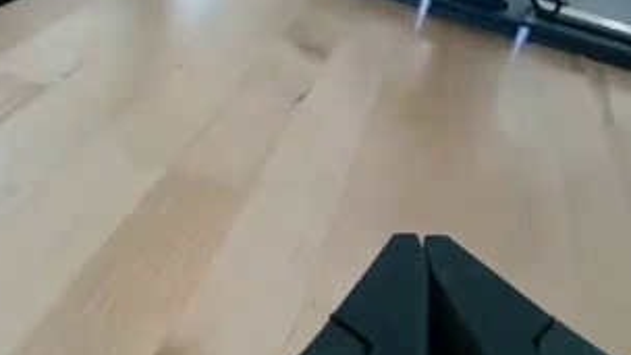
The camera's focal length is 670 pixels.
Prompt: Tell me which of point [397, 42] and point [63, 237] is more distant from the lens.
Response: Point [397, 42].

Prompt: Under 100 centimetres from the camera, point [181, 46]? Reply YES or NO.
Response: YES.

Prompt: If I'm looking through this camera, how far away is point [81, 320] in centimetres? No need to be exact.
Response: 28 centimetres.

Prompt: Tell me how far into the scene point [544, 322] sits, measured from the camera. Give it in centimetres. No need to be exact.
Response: 7 centimetres.

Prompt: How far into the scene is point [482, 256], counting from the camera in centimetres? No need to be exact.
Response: 37 centimetres.

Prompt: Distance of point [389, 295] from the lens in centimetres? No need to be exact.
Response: 8 centimetres.

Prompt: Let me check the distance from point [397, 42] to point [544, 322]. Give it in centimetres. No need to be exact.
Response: 56 centimetres.

